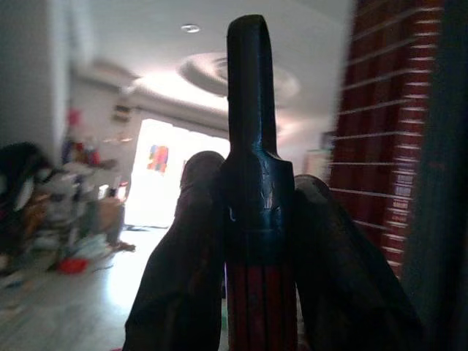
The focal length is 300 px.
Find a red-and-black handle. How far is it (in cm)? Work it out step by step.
Location: (257, 179)
Opposite edges: (222, 184), (293, 182)
Size in pixels = sqrt((293 - 222)^2 + (184 - 182)^2) = 71 px
Real size: about 2.0 cm
Depth = focal length * real size / size in pixels = 300 * 2.0 / 71 = 8.5 cm
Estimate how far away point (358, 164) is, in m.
0.53
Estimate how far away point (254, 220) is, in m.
0.08
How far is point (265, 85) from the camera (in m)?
0.08
